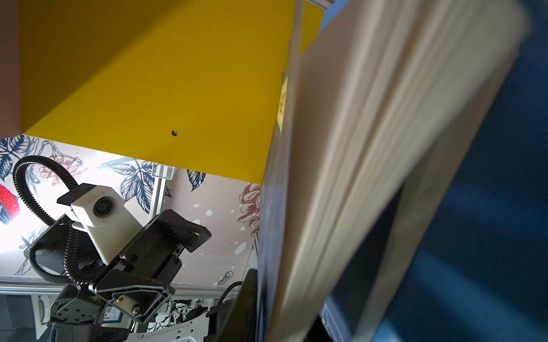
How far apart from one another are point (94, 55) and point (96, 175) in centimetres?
55.8

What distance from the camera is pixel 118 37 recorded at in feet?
0.58

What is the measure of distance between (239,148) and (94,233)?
0.18m

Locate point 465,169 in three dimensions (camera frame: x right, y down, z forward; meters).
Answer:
(0.066, 0.000, 0.066)

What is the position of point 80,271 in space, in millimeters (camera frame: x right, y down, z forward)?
(-248, 125, 248)

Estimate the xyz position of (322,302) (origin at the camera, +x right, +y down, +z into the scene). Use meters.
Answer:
(0.015, 0.040, 0.061)

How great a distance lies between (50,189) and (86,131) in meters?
0.60

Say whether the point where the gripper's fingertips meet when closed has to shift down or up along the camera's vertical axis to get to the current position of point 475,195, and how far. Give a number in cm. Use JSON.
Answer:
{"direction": "up", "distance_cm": 4.2}

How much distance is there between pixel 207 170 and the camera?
0.765 ft

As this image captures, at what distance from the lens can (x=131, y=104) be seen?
0.638 feet

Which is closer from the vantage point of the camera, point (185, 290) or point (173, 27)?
point (173, 27)

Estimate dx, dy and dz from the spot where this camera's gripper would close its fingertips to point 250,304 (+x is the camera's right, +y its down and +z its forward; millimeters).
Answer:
(-7, -3, -23)

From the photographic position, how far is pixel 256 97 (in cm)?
22.1

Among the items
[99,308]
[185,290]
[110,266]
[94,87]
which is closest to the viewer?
[94,87]

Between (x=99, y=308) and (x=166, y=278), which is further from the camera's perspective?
(x=99, y=308)

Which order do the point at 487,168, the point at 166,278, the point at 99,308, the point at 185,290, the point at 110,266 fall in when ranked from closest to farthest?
1. the point at 487,168
2. the point at 110,266
3. the point at 166,278
4. the point at 99,308
5. the point at 185,290

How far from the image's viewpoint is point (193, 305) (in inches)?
29.81

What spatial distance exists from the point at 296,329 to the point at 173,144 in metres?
0.21

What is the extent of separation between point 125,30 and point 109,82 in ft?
0.15

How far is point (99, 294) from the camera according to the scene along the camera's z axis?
18.9 cm

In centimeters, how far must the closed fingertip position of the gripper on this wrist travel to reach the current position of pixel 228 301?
52.3

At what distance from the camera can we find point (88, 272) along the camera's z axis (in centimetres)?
25.3

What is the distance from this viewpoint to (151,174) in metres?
0.61

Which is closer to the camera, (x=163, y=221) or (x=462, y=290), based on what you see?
(x=462, y=290)

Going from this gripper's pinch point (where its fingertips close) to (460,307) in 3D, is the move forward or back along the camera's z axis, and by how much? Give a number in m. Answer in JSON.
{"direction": "back", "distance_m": 0.033}

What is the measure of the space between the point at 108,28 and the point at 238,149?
0.16m

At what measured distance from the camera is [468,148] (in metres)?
0.07
